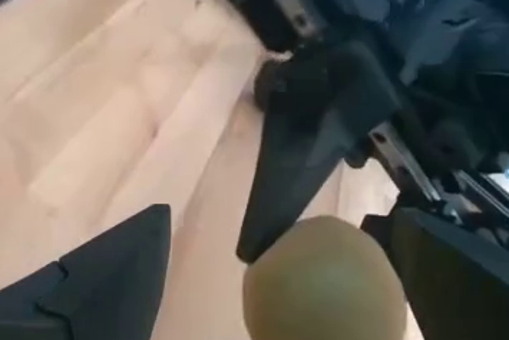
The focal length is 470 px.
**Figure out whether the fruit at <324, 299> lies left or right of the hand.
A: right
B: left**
A

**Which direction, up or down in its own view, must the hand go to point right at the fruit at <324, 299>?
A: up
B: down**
B

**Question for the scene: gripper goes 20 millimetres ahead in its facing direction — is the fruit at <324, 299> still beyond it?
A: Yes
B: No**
B

